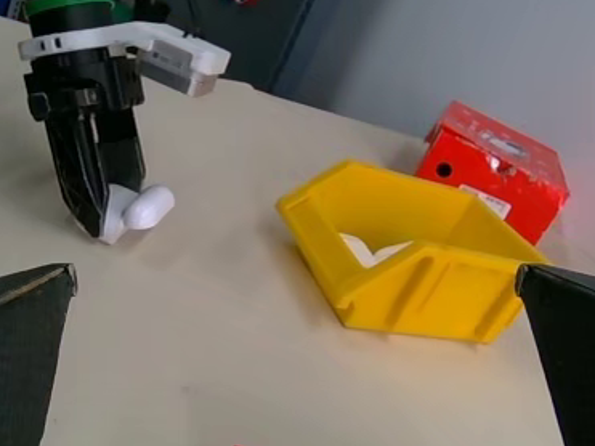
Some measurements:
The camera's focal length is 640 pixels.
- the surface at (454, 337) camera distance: 48.7 centimetres.
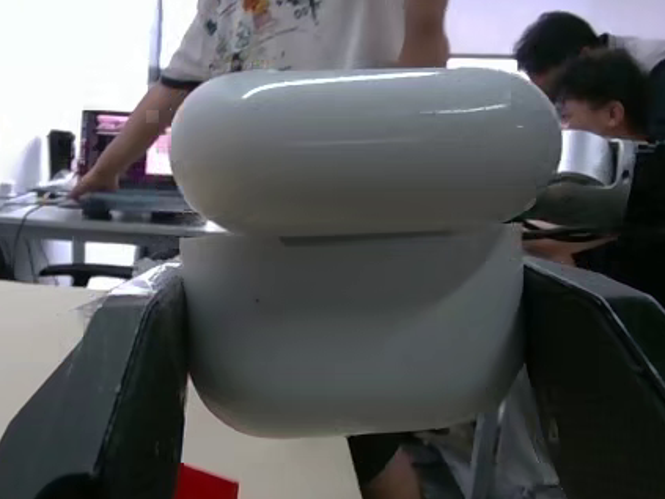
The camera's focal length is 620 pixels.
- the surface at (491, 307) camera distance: 9.1 centimetres.
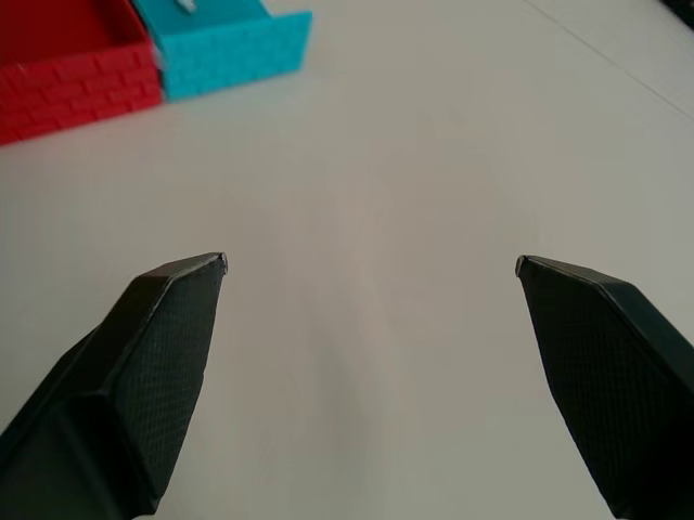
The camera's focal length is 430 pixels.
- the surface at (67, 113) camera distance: 18.5 centimetres.
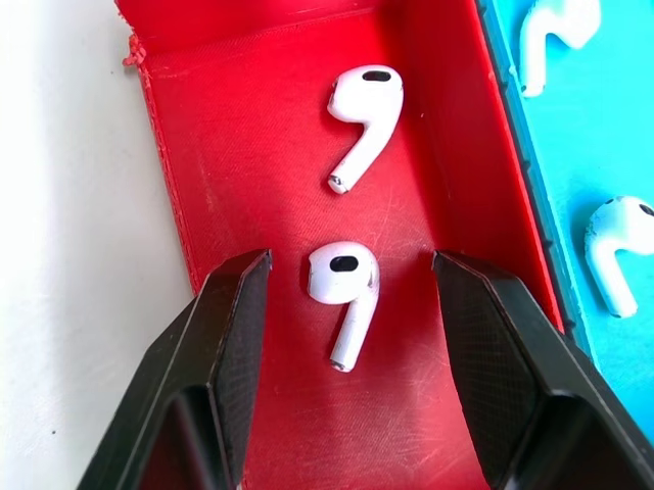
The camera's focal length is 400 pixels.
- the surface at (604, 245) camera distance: 10.3 centimetres.
